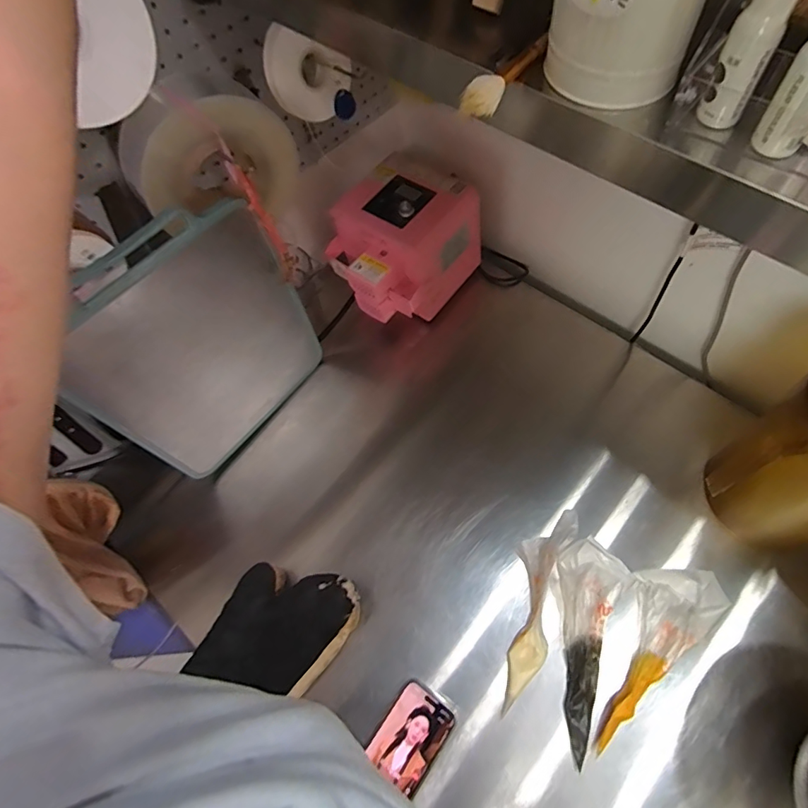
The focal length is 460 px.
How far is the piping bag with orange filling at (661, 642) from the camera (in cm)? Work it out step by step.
Opposite edges: (730, 600), (594, 750)
Physical size ≈ 25.9 cm
Apparent size = √((730 - 594)² + (750 - 600)²) = 202 px
Depth = focal length · physical size / apparent size = 460 · 25.9 / 202 = 59.0 cm
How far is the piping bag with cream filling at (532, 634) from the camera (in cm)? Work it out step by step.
Opposite edges: (557, 523), (510, 708)
Physical size ≈ 25.3 cm
Apparent size = √((557 - 510)² + (708 - 523)²) = 191 px
Depth = focal length · physical size / apparent size = 460 · 25.3 / 191 = 60.9 cm
